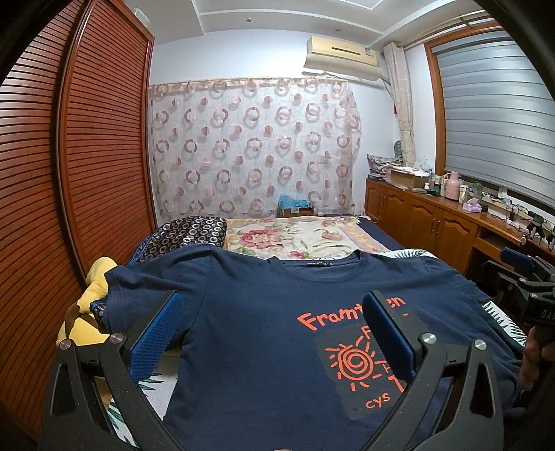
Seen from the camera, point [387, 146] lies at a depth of 2.17 m.
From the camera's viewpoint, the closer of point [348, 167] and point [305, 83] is point [305, 83].
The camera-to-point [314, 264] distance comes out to 0.46 m.
